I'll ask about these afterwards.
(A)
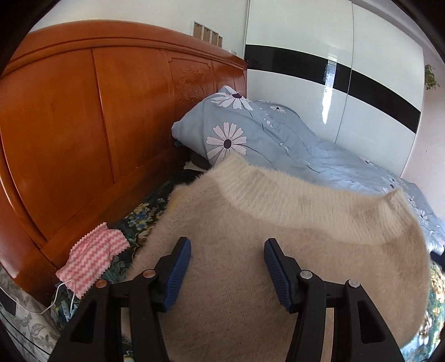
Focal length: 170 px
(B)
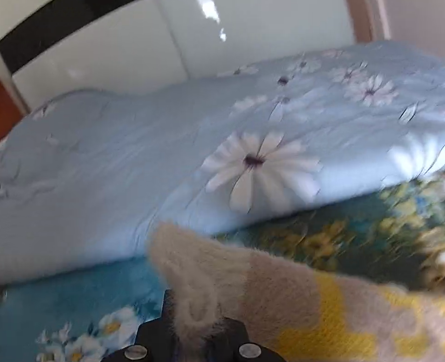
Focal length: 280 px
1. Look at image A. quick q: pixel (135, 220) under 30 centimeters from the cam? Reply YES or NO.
NO
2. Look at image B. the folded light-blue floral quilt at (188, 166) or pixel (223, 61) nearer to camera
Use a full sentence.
Between the folded light-blue floral quilt at (188, 166) and pixel (223, 61), the lens is nearest to the folded light-blue floral quilt at (188, 166).
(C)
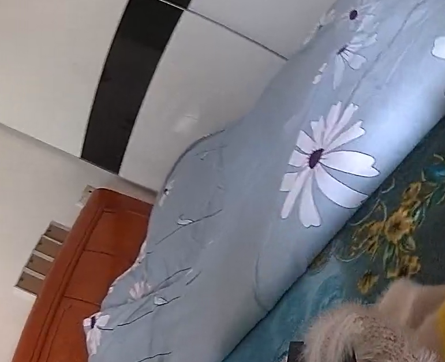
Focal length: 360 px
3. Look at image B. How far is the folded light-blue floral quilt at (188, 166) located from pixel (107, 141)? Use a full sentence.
The estimated distance from pixel (107, 141) to the folded light-blue floral quilt at (188, 166) is 49.5 centimeters.
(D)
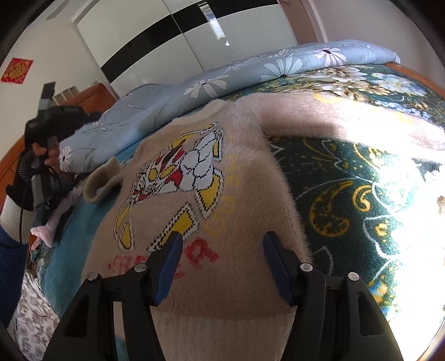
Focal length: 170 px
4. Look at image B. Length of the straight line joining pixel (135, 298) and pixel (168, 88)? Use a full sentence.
The actual distance between pixel (135, 298) and pixel (168, 88) is close to 106.0 centimeters.
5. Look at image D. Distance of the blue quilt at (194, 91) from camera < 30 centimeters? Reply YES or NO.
NO
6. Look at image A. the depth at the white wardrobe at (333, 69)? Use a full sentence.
The range from the camera to the white wardrobe at (333, 69) is 101.4 centimeters.
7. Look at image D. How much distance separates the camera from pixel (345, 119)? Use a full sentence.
Pixel (345, 119) appears at a camera distance of 16.0 centimeters.
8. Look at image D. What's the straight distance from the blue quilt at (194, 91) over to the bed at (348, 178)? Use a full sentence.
In the real scene, the blue quilt at (194, 91) and the bed at (348, 178) are separated by 53.0 centimeters, point to point.
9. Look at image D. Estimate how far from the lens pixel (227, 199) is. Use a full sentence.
The z-distance from the camera to pixel (227, 199) is 15.6 centimeters.
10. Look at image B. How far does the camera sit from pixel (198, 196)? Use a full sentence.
Pixel (198, 196) has a depth from the camera of 43.2 centimeters.
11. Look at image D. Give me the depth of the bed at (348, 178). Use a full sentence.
The depth of the bed at (348, 178) is 12.9 centimeters.
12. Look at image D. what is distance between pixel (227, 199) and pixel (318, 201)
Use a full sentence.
The Euclidean distance from pixel (227, 199) to pixel (318, 201) measures 8.2 centimeters.
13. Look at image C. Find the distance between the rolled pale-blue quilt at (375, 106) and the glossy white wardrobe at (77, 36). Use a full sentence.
In the real scene, the rolled pale-blue quilt at (375, 106) and the glossy white wardrobe at (77, 36) are separated by 171.0 centimeters, point to point.
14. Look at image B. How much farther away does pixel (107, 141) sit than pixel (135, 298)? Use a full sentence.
Along the depth axis, pixel (107, 141) lies beyond pixel (135, 298) by 51.1 centimeters.
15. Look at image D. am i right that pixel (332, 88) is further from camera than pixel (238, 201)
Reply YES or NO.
YES
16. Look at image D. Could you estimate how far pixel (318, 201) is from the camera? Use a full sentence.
The camera's distance to pixel (318, 201) comes out to 13.2 centimeters.
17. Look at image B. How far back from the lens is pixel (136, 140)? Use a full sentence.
The estimated depth of pixel (136, 140) from the camera is 76.7 centimeters.
